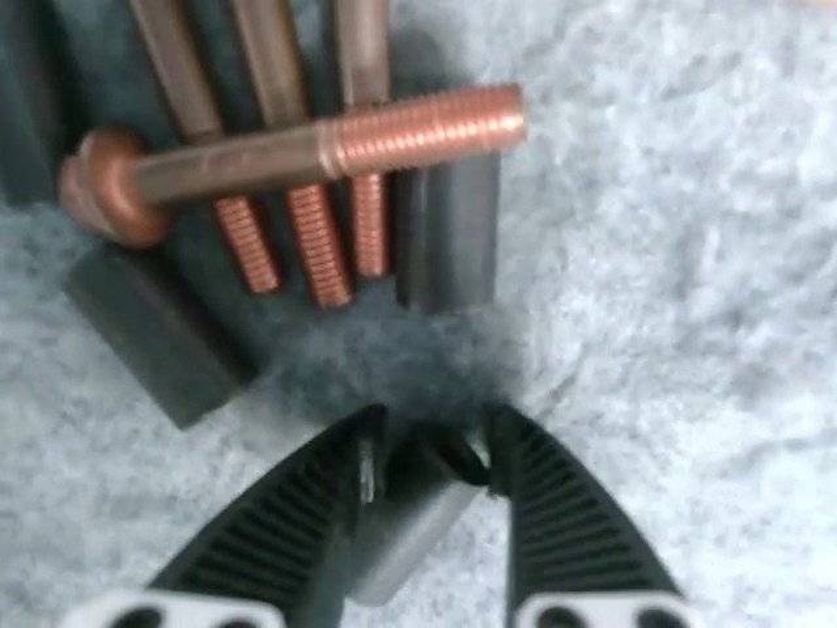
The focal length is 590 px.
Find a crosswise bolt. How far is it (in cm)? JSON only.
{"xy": [301, 149], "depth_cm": 9.3}
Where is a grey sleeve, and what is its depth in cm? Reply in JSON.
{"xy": [399, 531], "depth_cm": 11.3}
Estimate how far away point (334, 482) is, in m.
0.100
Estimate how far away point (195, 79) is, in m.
0.102
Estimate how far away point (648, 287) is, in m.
0.115
